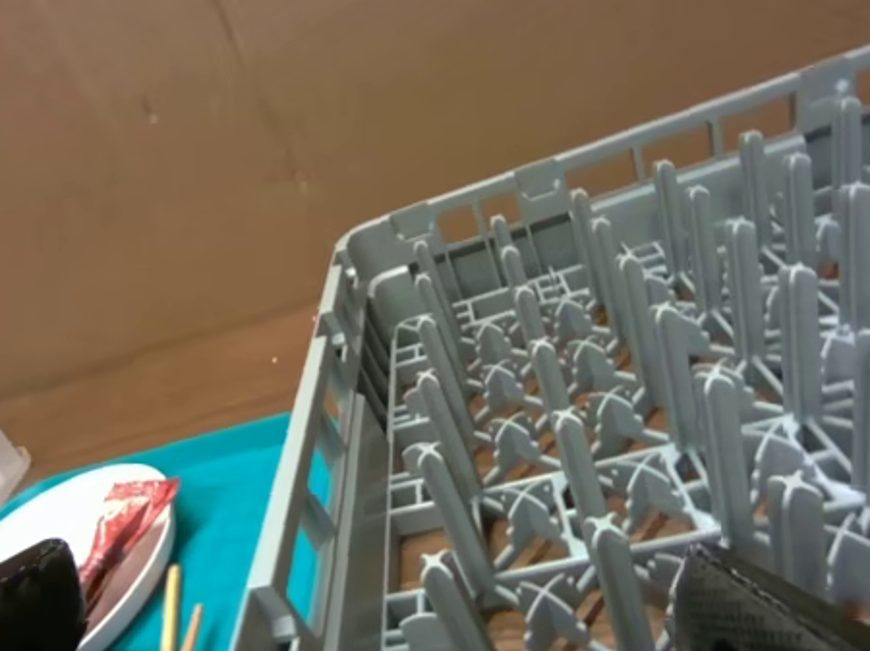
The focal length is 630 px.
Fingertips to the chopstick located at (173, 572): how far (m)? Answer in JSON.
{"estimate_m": 0.304}
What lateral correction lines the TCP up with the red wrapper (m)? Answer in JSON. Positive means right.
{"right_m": -0.148}
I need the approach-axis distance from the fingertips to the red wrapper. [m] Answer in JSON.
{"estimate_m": 0.239}
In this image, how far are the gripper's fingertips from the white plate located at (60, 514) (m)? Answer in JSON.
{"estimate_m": 0.439}
